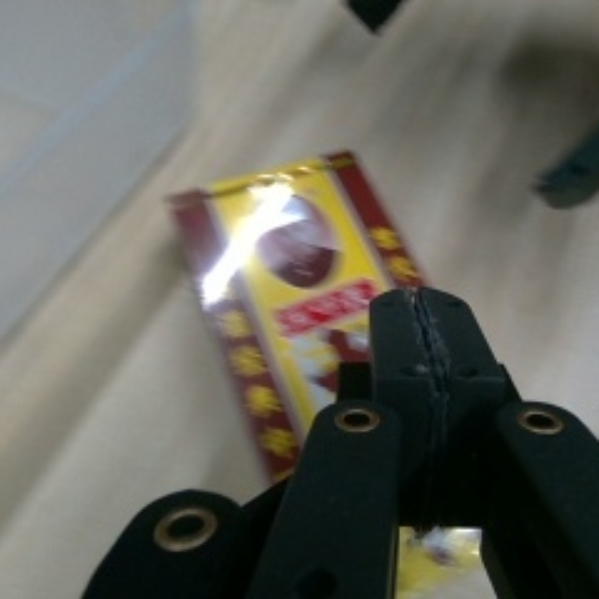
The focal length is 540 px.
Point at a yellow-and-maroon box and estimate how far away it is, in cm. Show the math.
Location: (295, 248)
Edges: (221, 339), (414, 264)
Apparent span = √((414 − 221)² + (339 − 264)²) = 207 px
Physical span ≈ 5.4 cm
Depth = focal length × physical span ÷ apparent span = 540 × 5.4 ÷ 207 = 14.1 cm
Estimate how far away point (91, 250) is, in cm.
17.0
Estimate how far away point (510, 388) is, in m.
0.08
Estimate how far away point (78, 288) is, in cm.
16.3
